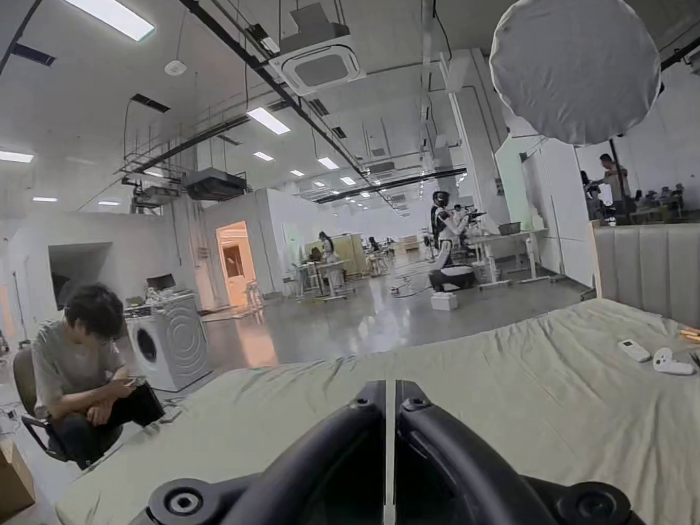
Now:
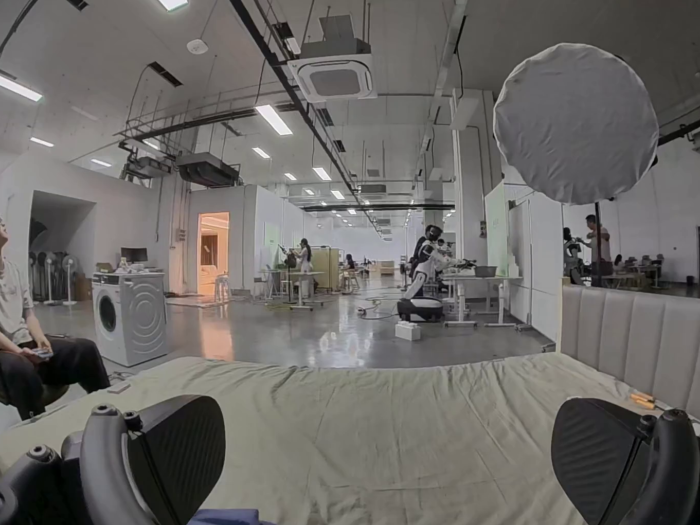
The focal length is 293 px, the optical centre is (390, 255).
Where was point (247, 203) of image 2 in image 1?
[261, 208]
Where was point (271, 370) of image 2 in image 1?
[318, 366]
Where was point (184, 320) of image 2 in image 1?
[223, 334]
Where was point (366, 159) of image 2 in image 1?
[369, 139]
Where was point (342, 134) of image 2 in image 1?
[340, 120]
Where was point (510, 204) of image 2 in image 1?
[522, 156]
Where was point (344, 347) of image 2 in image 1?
[384, 329]
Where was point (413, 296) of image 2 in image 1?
[443, 266]
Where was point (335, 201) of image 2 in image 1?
[346, 188]
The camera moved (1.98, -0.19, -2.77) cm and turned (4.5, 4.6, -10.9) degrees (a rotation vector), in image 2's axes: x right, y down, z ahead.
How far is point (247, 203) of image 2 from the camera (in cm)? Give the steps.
Match in image 1: (261, 208)
Lens distortion: too large to triangulate
Depth by eye ≈ 680.2 cm
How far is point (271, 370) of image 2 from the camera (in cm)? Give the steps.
Match in image 1: (318, 366)
Lens distortion: too large to triangulate
Depth by eye ≈ 116.5 cm
